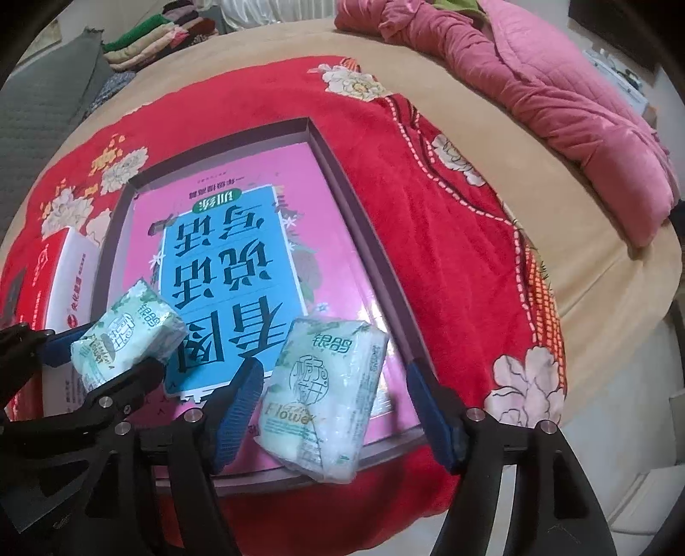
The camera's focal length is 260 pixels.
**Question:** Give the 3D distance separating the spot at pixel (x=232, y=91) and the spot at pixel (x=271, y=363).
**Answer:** 46.8 centimeters

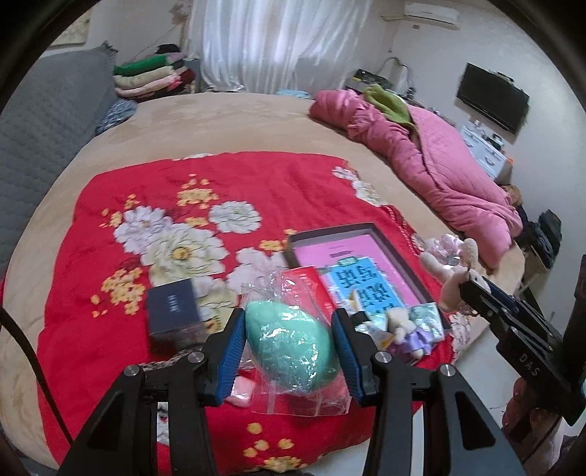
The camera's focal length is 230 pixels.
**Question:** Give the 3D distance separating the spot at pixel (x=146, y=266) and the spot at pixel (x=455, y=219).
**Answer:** 88.5 centimeters

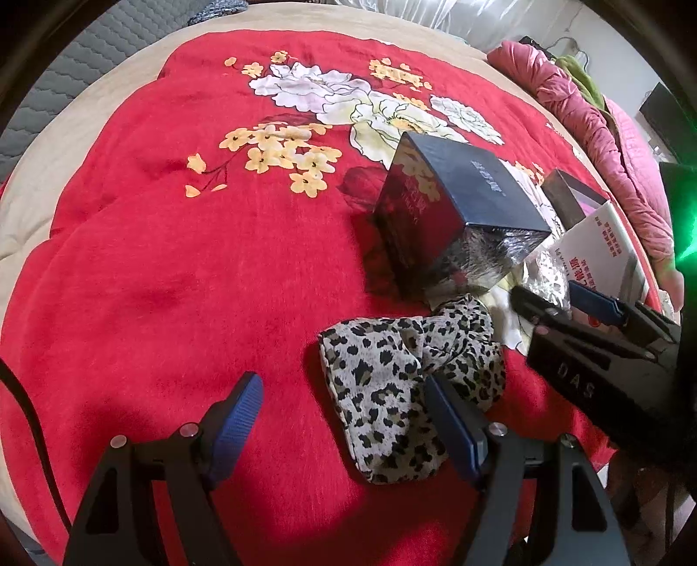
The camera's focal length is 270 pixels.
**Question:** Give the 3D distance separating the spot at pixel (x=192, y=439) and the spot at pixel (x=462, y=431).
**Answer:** 8.6 centimeters

